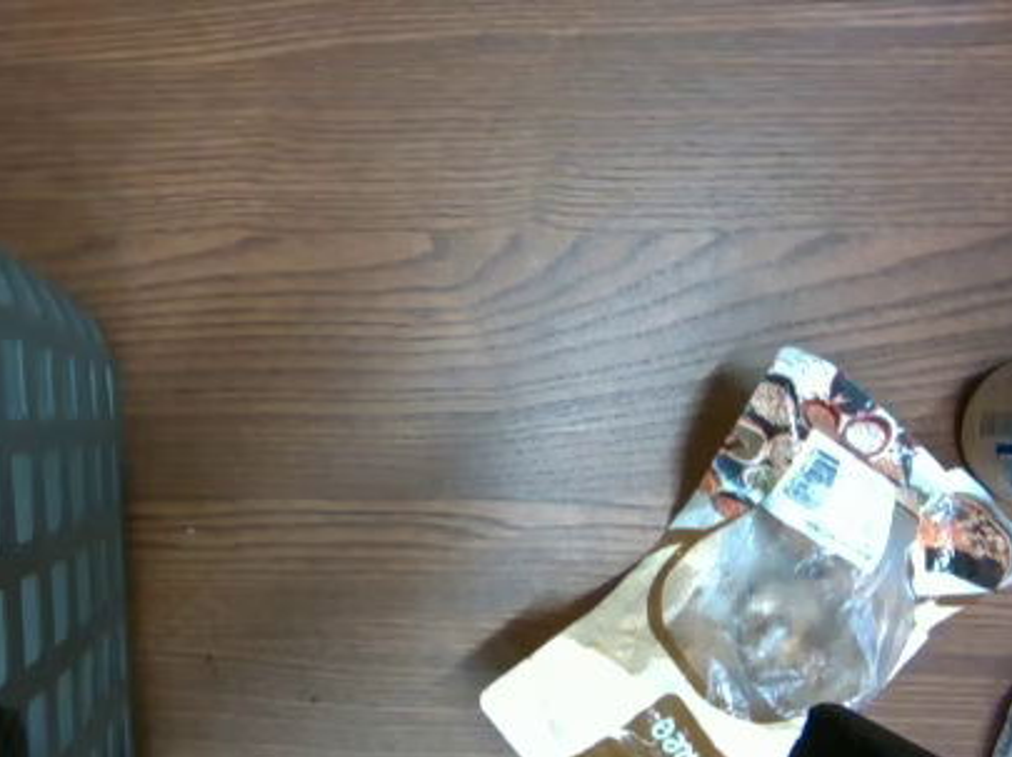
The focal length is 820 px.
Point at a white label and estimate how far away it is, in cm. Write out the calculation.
Location: (830, 498)
Opposite edges: (791, 470), (887, 533)
Span in the image = sqrt((887 - 791)^2 + (533 - 470)^2) = 115 px
Real span: about 4.8 cm
Distance = focal length * real span / span in the image = 820 * 4.8 / 115 = 34.2 cm
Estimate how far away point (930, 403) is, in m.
0.36
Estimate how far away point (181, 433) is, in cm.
38.0
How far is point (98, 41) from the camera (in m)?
0.37
